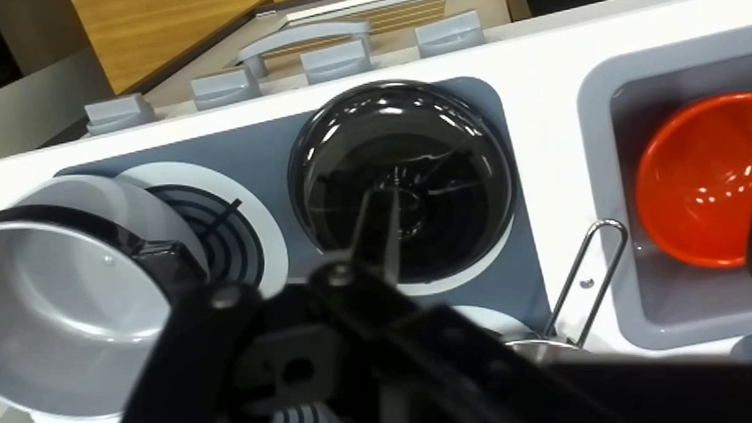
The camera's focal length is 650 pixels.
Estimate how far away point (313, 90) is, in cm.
32.5
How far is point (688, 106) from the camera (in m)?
0.350
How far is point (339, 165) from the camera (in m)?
0.330
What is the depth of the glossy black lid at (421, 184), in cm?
34.1
